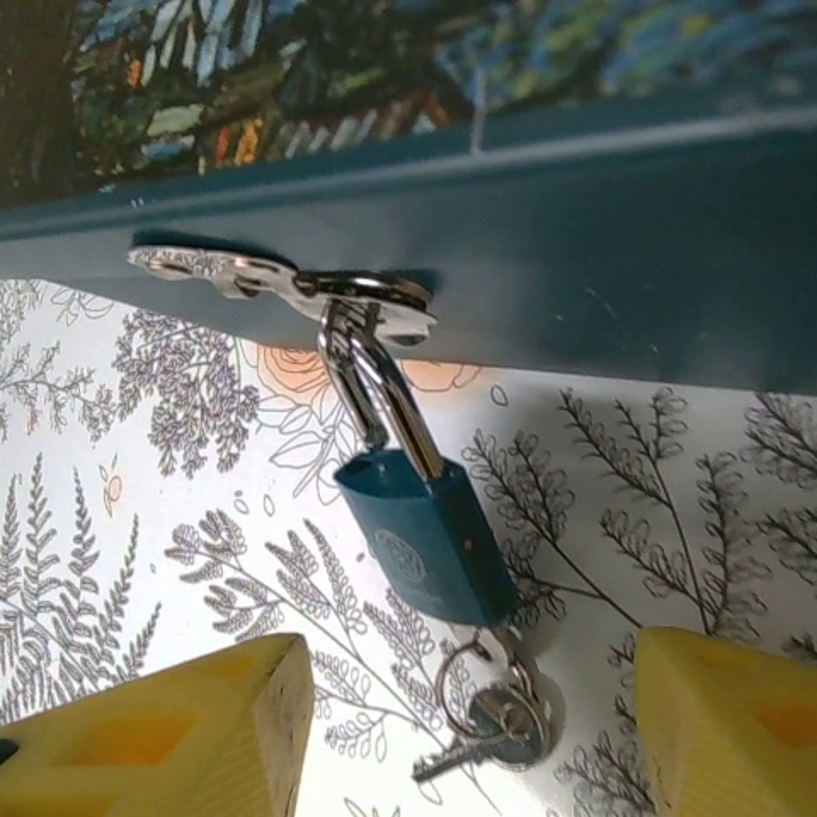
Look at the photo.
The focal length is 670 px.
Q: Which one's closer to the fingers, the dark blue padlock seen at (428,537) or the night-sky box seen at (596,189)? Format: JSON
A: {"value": "dark blue padlock"}
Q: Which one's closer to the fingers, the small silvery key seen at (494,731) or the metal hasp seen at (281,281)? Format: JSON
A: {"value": "small silvery key"}
